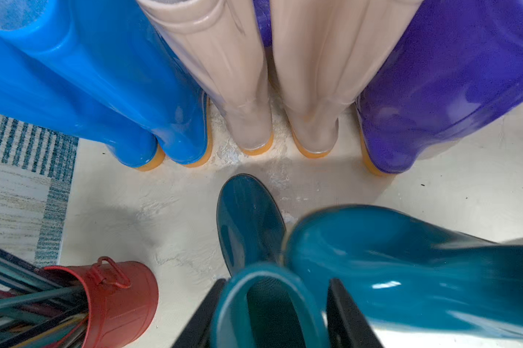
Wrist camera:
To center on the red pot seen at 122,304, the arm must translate left.
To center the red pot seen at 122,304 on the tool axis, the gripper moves 16 cm left and 16 cm down.
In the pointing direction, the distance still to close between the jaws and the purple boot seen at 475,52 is 8 cm.
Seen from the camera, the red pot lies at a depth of 26 cm.
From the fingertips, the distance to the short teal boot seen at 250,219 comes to 21 cm.
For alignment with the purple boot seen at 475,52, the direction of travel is right.
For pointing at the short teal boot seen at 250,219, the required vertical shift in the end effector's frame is down.
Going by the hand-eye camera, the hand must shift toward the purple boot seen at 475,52 up.
